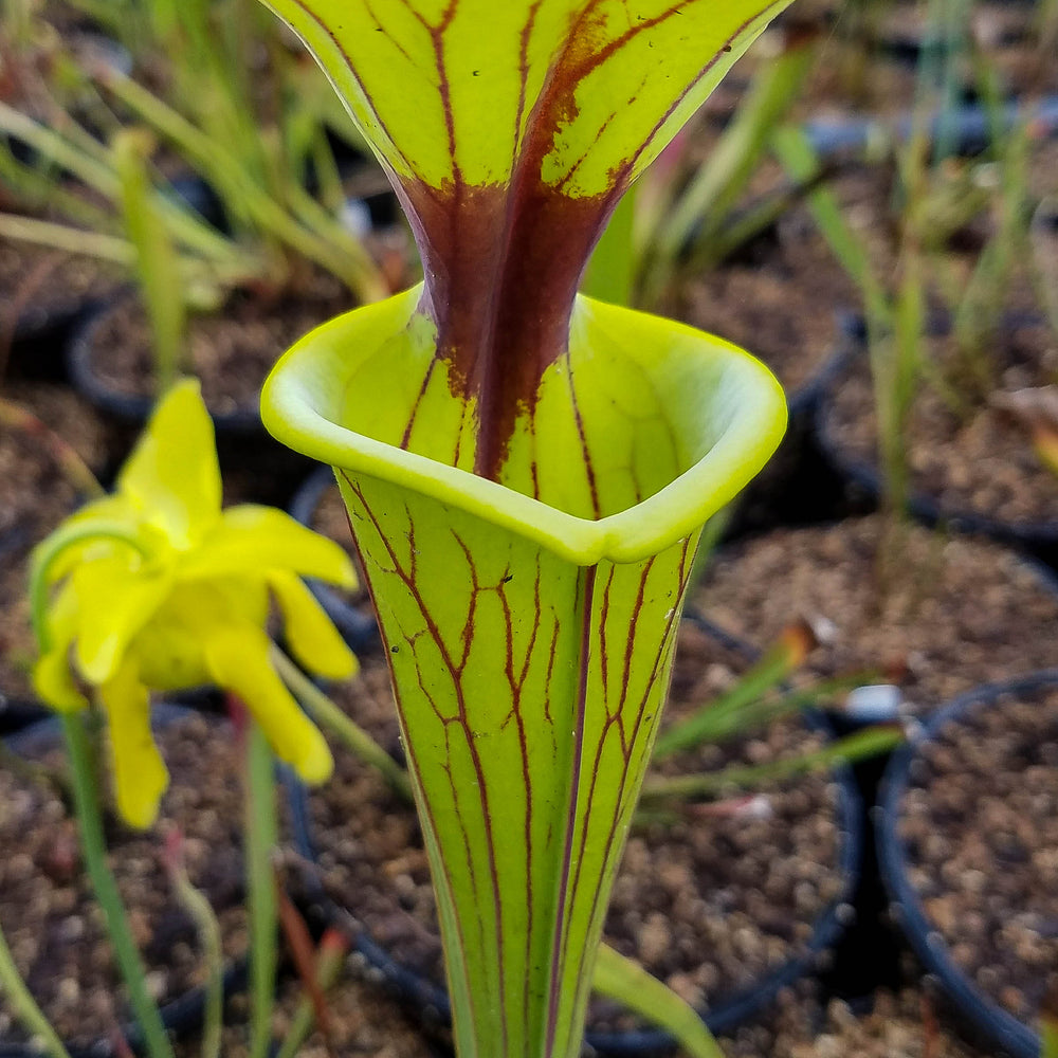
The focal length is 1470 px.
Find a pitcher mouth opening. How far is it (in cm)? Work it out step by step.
Pixel: (558, 516)
Opposite edges: (261, 398), (773, 449)
Span in the image = sqrt((773 - 261)^2 + (449 - 398)^2) = 515 px
Real span: about 7.1 cm
Depth = focal length * real span / span in the image = 1470 * 7.1 / 515 = 20.3 cm
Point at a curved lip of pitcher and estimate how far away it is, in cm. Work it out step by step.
Pixel: (507, 505)
Opposite edges: (261, 416), (744, 484)
Span in the image = sqrt((744 - 261)^2 + (484 - 416)^2) = 488 px
Real span: about 6.3 cm
Depth = focal length * real span / span in the image = 1470 * 6.3 / 488 = 19.0 cm
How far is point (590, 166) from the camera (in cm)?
20.0
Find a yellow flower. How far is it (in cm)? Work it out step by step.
Pixel: (182, 603)
Opposite edges: (153, 819), (163, 400)
Span in the image = sqrt((163 - 153)^2 + (819 - 400)^2) = 419 px
Real span: about 8.1 cm
Depth = focal length * real span / span in the image = 1470 * 8.1 / 419 = 28.4 cm
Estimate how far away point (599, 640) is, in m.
0.202
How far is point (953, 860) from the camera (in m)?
0.348
